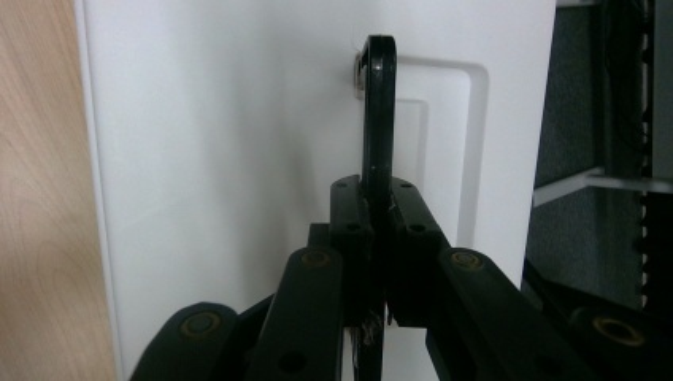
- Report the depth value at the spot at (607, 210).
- Somewhere near 1.66m.
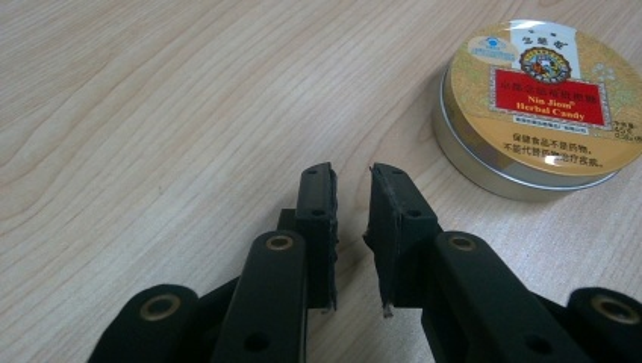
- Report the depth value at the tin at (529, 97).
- Somewhere near 0.11m.
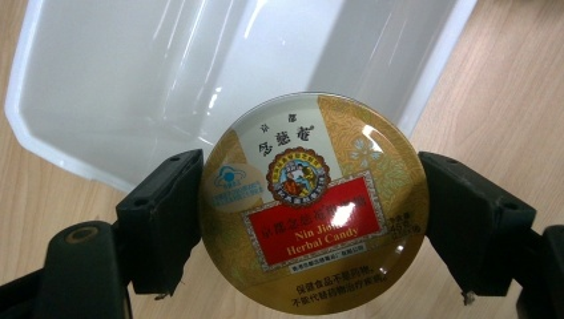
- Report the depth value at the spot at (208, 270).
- Somewhere near 0.28m.
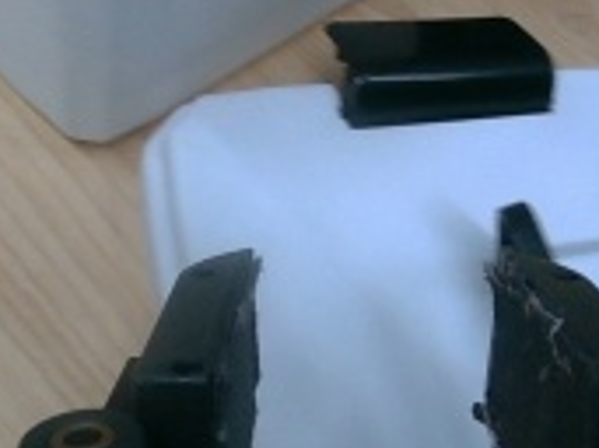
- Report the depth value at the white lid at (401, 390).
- Somewhere near 0.18m.
